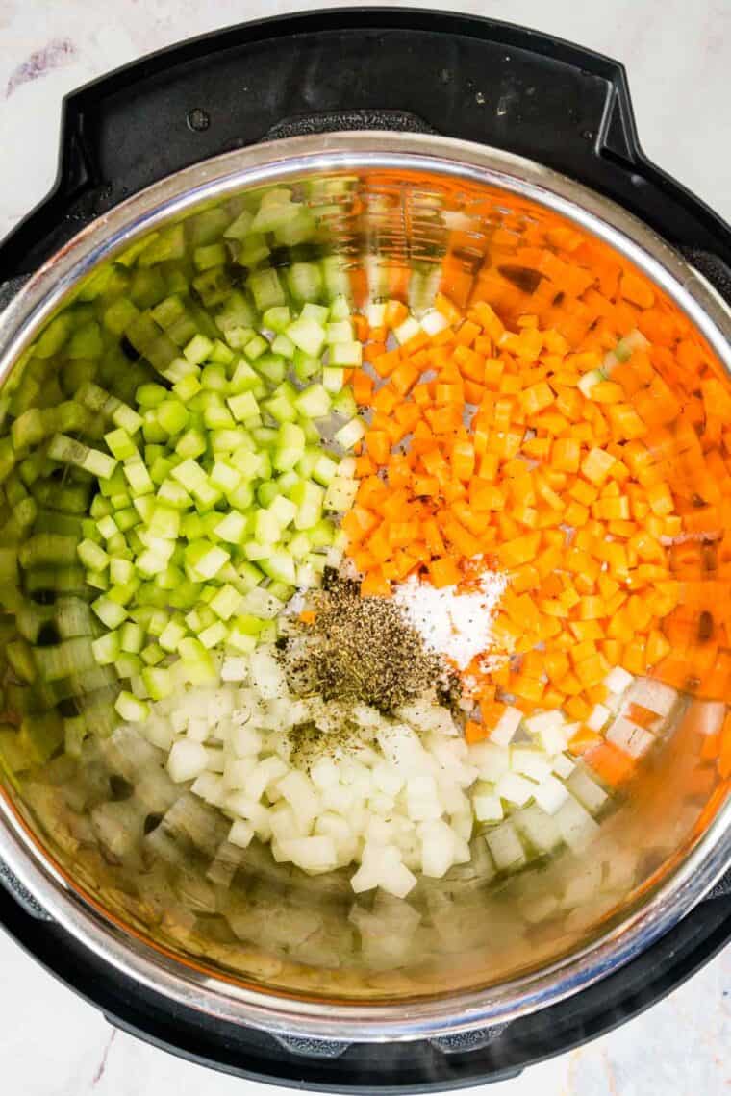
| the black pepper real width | 5.5 cm. |
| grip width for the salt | 3.1 cm. |
